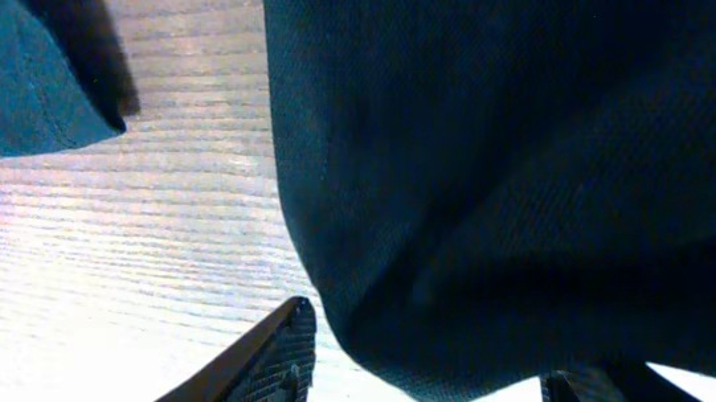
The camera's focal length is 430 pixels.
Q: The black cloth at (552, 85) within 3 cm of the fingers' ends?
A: No.
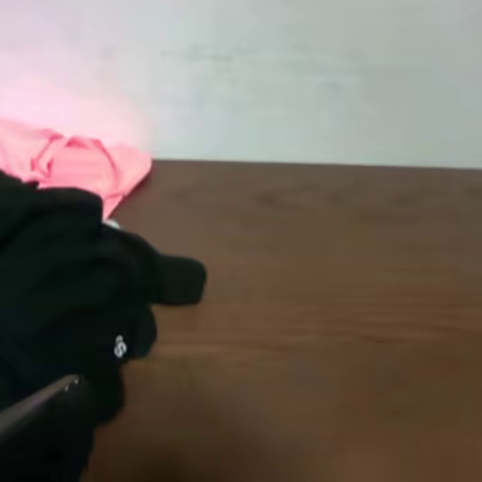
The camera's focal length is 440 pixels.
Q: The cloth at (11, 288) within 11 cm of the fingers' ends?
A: No.
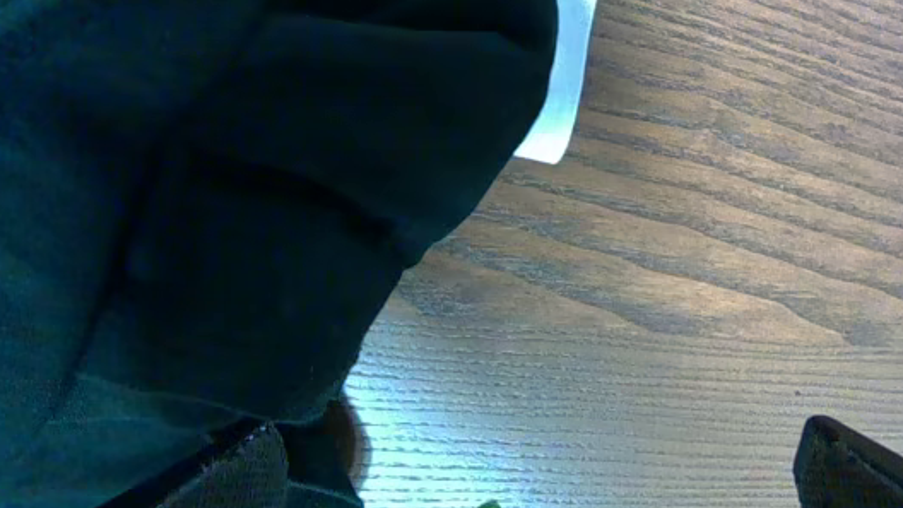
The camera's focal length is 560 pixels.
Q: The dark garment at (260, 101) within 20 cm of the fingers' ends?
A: Yes.
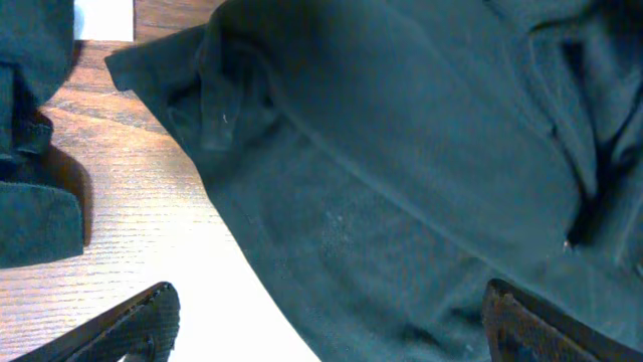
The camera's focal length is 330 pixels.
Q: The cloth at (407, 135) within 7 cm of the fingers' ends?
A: No.
